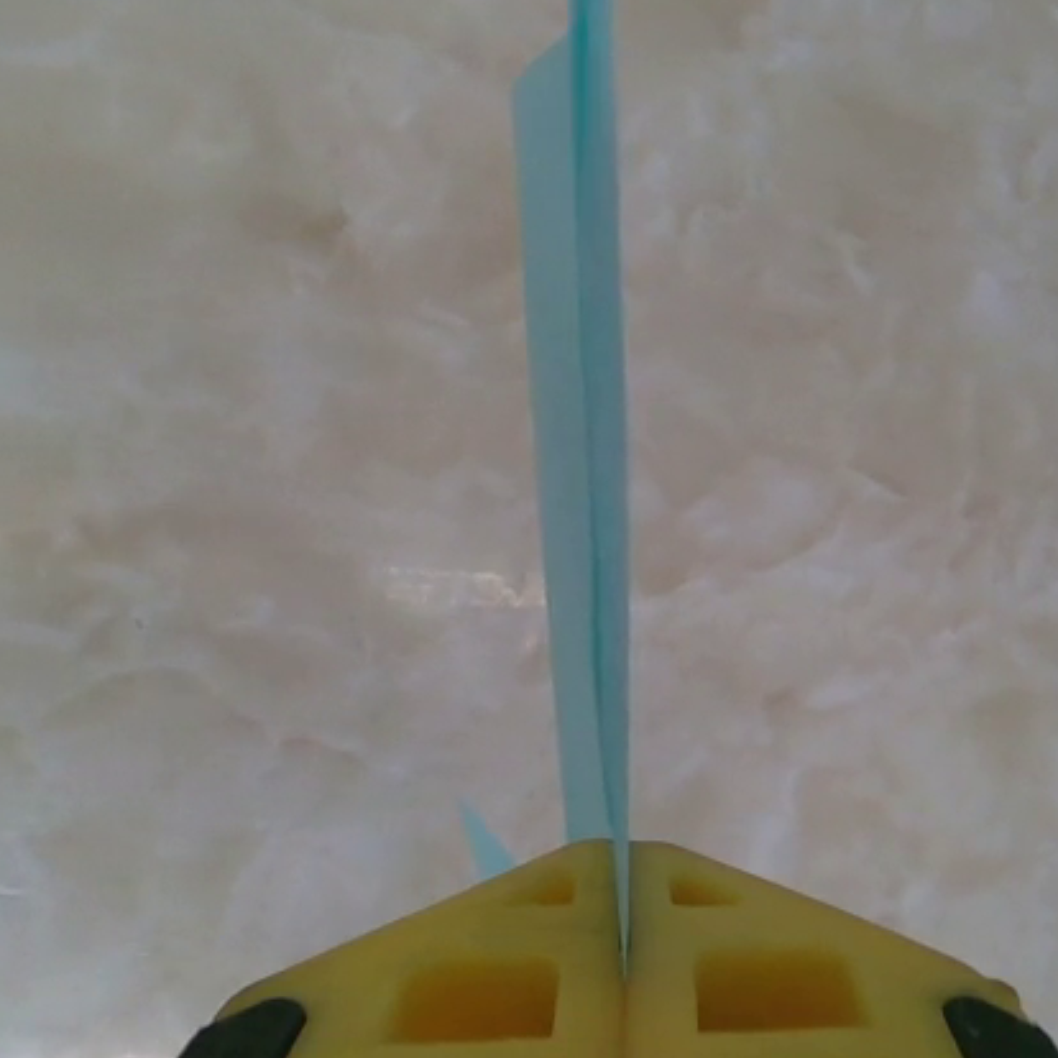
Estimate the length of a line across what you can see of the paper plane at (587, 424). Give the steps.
True span ≈ 2.3 cm
Endpoints: (535, 426), (625, 423)
Span in pixels = √((625 - 535)² + (426 - 423)²) = 90 px
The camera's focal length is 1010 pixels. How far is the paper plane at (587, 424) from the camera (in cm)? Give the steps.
Depth = focal length × true span / span in pixels = 1010 × 2.3 / 90 = 25.8 cm
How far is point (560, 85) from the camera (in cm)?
24.7
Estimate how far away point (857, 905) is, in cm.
28.6
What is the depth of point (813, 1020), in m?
0.071
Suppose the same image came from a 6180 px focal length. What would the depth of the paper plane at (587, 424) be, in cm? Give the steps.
Depth = focal length × true span / span in pixels = 6180 × 2.3 / 90 = 157.9 cm
